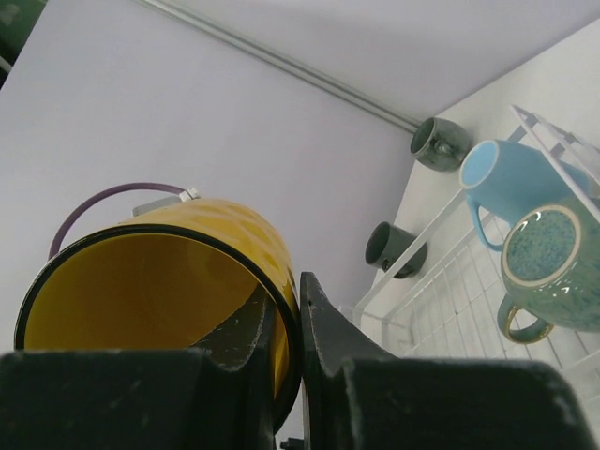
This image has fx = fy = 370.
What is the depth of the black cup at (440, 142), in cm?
67.5
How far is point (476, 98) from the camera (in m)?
0.750
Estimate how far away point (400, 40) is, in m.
0.707
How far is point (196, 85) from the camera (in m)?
0.871
